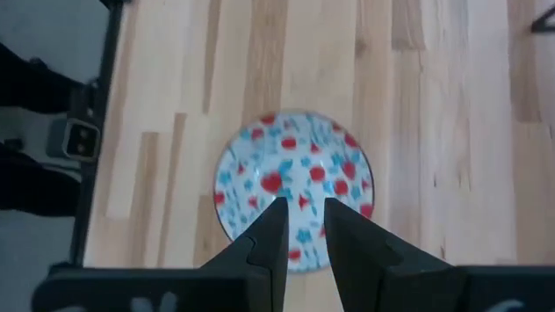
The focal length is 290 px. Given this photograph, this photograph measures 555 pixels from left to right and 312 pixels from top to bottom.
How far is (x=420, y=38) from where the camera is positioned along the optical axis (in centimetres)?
34.3

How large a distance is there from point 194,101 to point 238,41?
9.6 centimetres

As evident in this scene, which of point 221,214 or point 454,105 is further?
point 454,105

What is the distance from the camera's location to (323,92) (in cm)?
34.7

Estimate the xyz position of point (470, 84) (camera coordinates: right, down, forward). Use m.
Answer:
(0.223, -0.082, 0.327)

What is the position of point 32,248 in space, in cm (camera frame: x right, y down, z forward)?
(-99.7, 37.5, 114.7)

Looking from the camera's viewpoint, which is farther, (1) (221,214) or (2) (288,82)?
(2) (288,82)

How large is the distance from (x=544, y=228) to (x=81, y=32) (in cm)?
62.0

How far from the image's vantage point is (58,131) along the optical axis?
12.68 inches

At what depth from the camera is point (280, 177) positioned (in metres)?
0.259

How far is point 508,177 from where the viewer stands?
30.7cm

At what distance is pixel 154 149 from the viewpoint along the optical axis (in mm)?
363

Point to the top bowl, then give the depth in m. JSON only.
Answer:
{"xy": [295, 188], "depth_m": 0.258}

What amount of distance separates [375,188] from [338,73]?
5.69 inches

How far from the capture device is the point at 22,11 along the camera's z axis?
1450mm

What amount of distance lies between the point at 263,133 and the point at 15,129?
166.6 cm

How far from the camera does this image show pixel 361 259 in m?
0.069

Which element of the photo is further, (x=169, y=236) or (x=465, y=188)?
(x=169, y=236)
